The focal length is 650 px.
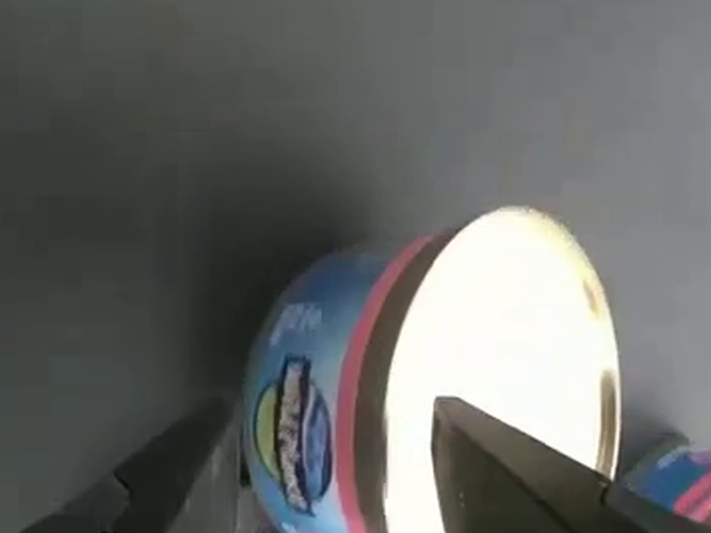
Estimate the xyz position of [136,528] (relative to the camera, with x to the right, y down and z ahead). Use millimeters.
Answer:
(-20, 24, 57)

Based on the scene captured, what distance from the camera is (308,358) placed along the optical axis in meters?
0.126

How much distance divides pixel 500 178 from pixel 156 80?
0.106 meters

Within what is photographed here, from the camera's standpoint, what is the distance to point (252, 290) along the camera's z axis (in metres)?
0.157

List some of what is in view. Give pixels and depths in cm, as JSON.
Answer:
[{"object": "blue-and-pink tin", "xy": [338, 400], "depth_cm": 11.7}]

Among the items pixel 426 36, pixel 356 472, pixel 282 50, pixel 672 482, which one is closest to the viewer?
pixel 356 472

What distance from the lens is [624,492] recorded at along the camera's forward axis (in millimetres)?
73

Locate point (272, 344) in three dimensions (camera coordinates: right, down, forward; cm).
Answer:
(-1.8, 1.7, 13.8)

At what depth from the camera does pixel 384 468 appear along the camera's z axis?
0.110 meters

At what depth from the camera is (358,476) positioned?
0.368 ft

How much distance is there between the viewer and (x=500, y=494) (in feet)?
0.260

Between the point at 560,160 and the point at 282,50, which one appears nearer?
the point at 282,50

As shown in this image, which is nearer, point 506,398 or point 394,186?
point 506,398

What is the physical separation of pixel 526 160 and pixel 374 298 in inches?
3.71

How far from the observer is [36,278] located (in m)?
0.123

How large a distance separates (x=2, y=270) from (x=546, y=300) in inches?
4.35

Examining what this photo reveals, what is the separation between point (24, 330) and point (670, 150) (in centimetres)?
21.6

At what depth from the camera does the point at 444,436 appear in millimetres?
97
